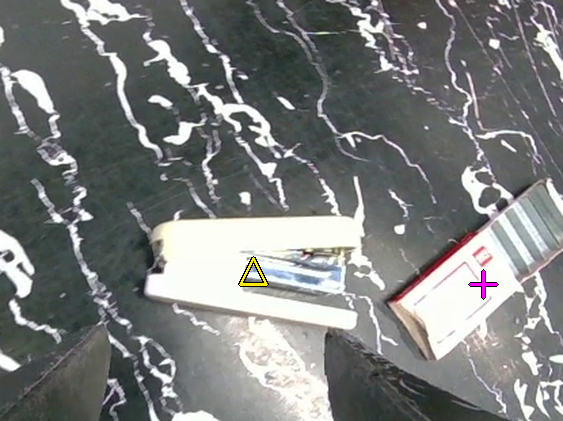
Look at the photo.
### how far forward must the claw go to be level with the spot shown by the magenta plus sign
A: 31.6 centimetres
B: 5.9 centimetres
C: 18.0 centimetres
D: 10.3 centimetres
D

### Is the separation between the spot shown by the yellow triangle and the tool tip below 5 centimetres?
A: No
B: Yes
A

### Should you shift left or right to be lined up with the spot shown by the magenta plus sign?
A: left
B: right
B

